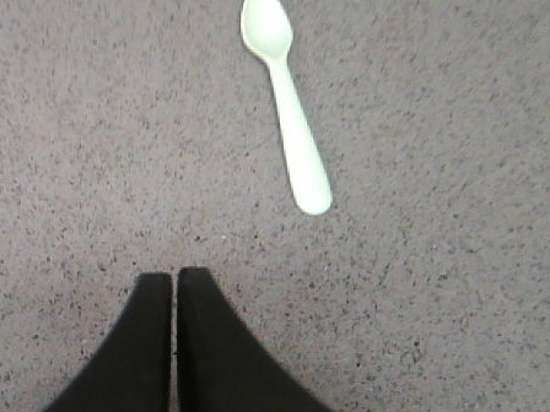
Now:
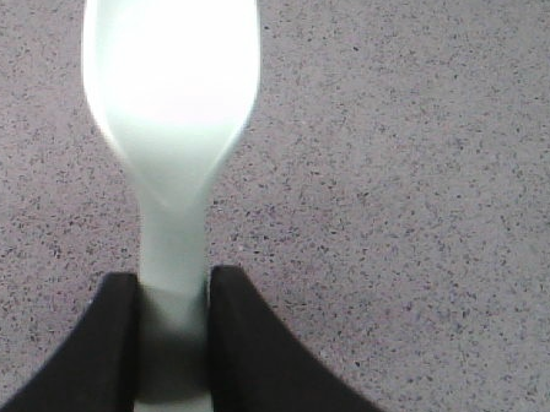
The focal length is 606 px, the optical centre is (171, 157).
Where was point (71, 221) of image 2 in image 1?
[158, 95]
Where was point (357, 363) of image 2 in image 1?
[455, 215]
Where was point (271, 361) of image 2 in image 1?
on the gripper
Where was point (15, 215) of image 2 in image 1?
[102, 91]
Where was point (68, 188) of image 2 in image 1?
[152, 67]
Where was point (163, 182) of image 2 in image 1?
moved
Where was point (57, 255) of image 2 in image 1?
[146, 126]
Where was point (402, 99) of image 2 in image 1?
out of view
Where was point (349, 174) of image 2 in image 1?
[428, 48]
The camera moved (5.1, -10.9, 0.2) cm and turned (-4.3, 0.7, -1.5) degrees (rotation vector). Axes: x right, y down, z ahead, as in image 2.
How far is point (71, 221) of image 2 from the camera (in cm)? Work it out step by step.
In image 1: (158, 95)
Lens distortion: small
Corrected for the turn = (158, 95) rotated by (4.3, -0.7, 1.5) degrees = (153, 48)
Shift in y = 48 - 221 = -173 px
Pixels from centre = 48 - 157 = -109 px
Depth = (focal length × move down - pixels from centre × move ahead) / shift = (606 × (-10.9) - (-109) × 0.2) / (-173) = (-6605.4 - (-21.8)) / (-173) = -6583.6 / (-173) = 38.1 cm
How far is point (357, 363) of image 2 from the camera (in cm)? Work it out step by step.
In image 1: (455, 215)
Lens distortion: small
Corrected for the turn = (455, 215) rotated by (4.3, -0.7, 1.5) degrees = (444, 176)
Shift in y = 176 - 363 = -187 px
Pixels from centre = 176 - 157 = 19 px
Depth = (focal length × move down - pixels from centre × move ahead) / shift = (606 × (-10.9) - 19 × 0.2) / (-187) = (-6605.4 - 3.8) / (-187) = -6609.2 / (-187) = 35.3 cm
